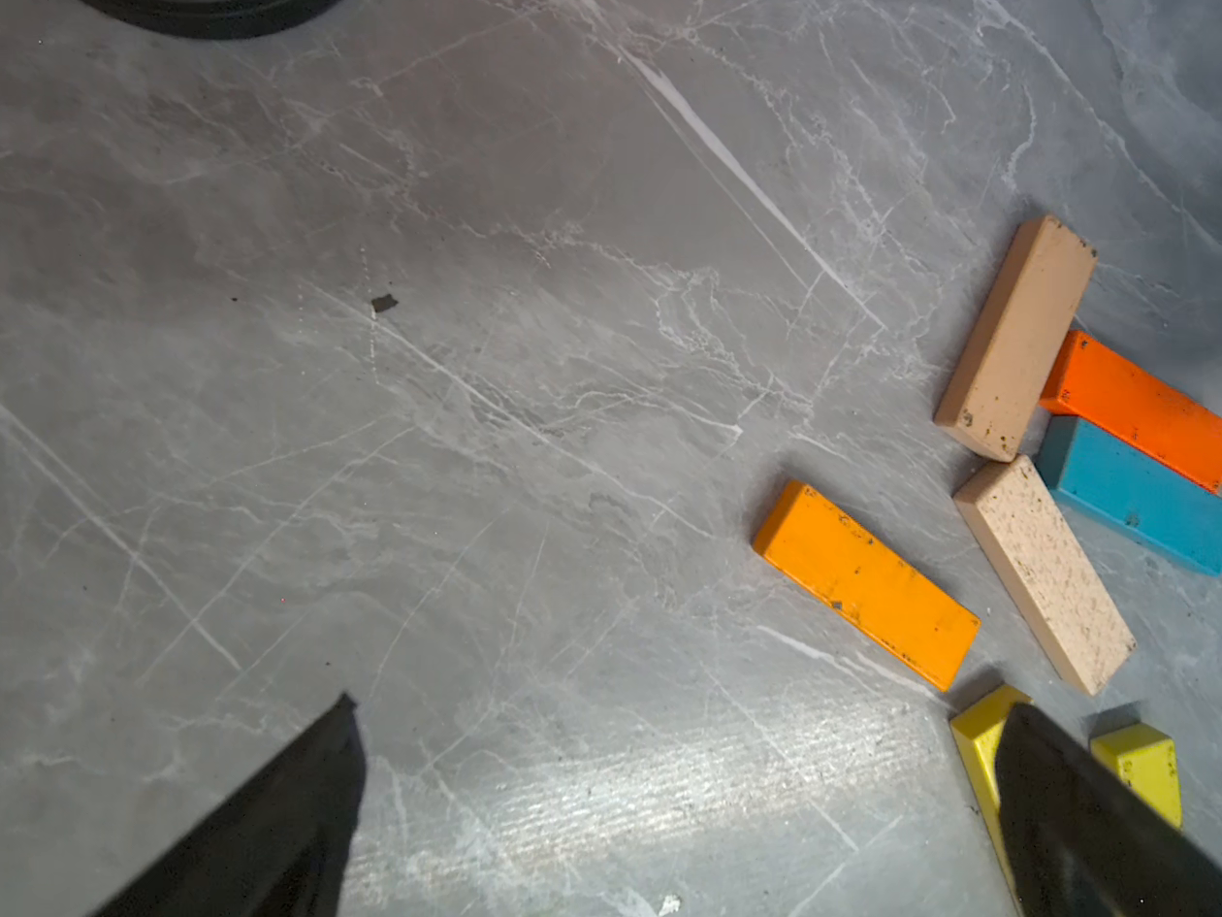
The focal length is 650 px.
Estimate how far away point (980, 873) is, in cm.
24.9
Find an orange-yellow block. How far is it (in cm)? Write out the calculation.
Position in the image: (813, 539)
Endpoints: (772, 510), (963, 656)
Size in pixels = sqrt((963 - 772)^2 + (656 - 510)^2) = 240 px
True size ≈ 8.8 cm
Distance = focal length * true size / size in pixels = 650 * 8.8 / 240 = 23.8 cm
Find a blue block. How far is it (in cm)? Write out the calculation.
Position in the image: (1104, 477)
Endpoints: (1118, 530), (1154, 461)
Size in pixels = sqrt((1154 - 1118)^2 + (530 - 461)^2) = 78 px
True size ≈ 3.1 cm
Distance = focal length * true size / size in pixels = 650 * 3.1 / 78 = 25.8 cm
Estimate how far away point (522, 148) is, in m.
0.217
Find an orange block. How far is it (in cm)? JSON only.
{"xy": [1097, 389], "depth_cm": 25.6}
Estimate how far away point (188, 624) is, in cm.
18.8
